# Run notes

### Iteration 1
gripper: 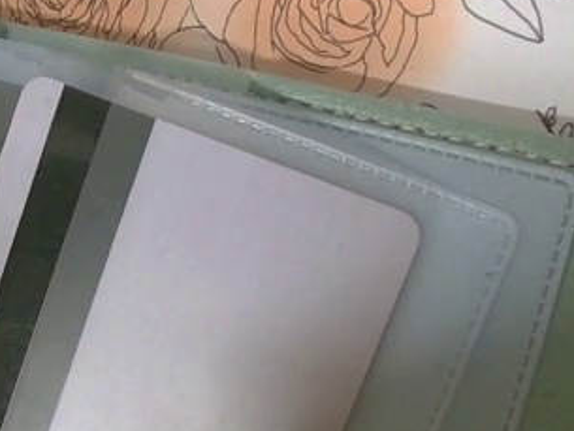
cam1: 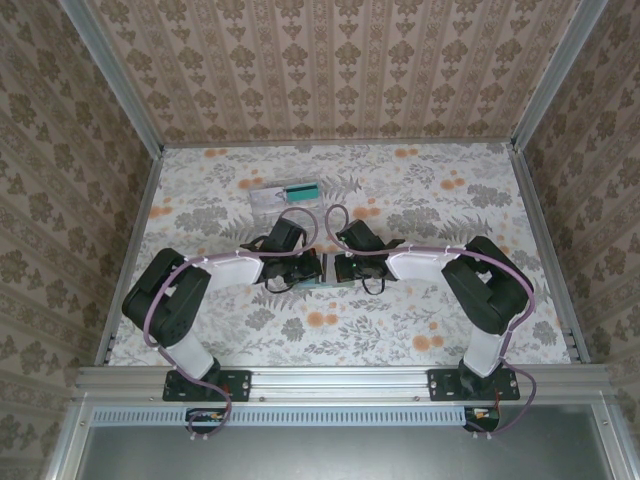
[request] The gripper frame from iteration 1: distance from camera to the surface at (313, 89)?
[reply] Maybe 98 mm.

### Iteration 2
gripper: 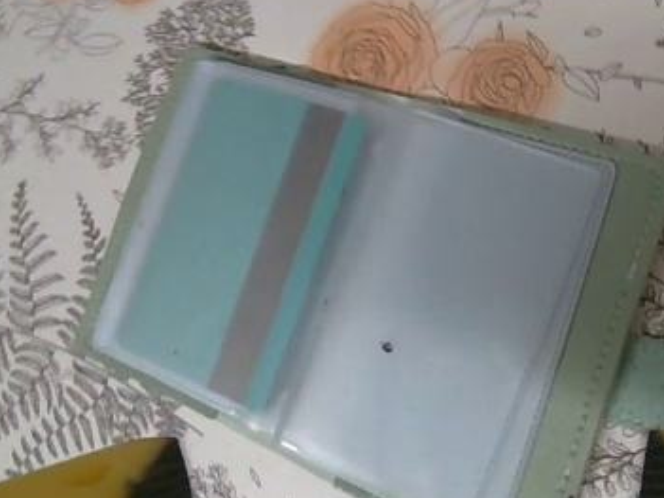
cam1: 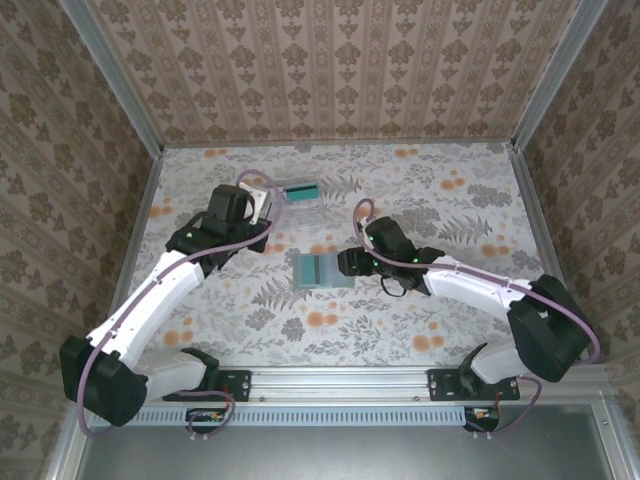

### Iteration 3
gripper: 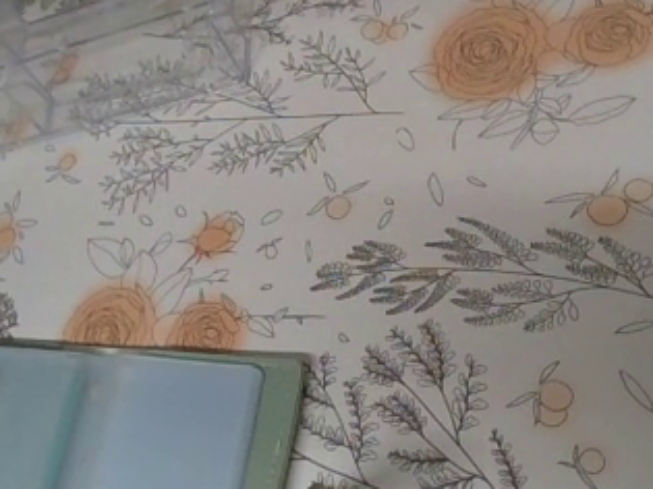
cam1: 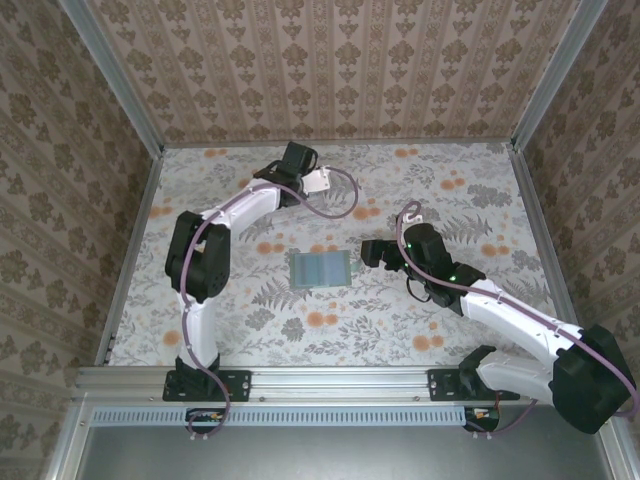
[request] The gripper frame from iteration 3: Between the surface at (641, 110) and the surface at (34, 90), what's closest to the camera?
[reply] Pretty sure it's the surface at (641, 110).
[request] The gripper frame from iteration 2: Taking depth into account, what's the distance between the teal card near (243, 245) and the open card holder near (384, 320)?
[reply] 49 mm or so.
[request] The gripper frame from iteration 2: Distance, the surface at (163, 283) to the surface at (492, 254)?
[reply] Looks like 101 mm.
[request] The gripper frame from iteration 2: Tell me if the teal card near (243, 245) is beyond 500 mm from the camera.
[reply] no
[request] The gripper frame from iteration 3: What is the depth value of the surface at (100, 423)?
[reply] Estimated at 273 mm.
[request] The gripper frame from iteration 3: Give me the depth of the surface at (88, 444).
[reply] Close to 271 mm.
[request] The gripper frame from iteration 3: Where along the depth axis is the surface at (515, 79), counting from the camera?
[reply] It's roughly 281 mm from the lens.
